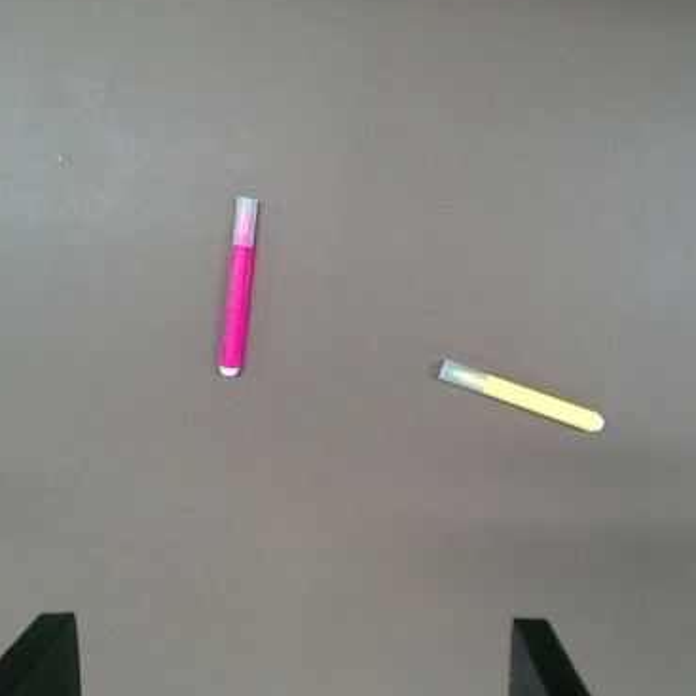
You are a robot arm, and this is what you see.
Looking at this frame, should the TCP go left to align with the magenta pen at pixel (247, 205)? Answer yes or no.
Yes.
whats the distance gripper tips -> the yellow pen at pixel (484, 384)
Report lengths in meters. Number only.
0.418
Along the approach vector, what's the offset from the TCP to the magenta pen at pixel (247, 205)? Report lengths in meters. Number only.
0.397
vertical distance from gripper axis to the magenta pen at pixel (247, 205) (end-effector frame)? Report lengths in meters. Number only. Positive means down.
-0.135
